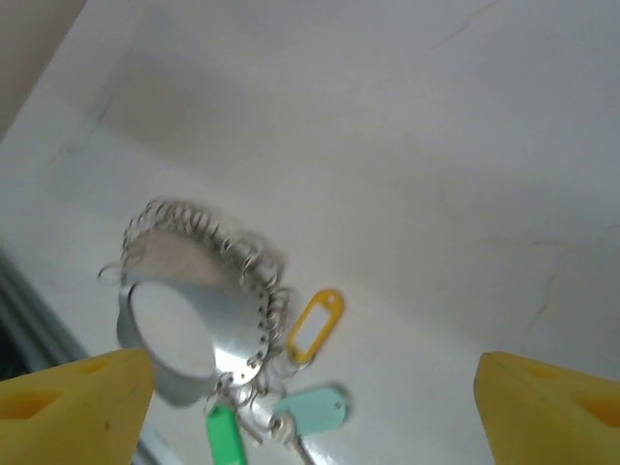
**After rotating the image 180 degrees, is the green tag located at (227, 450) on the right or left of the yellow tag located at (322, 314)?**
right

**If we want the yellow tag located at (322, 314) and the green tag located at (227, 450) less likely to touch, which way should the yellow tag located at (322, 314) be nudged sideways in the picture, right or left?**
right

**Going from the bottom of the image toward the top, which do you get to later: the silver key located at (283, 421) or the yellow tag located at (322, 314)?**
the yellow tag

